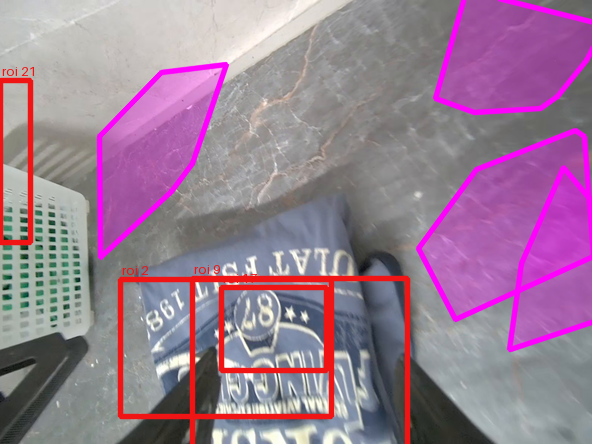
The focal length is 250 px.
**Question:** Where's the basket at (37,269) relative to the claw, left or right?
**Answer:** left

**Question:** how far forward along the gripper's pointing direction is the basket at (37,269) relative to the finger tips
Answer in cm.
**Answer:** approximately 18.4 cm

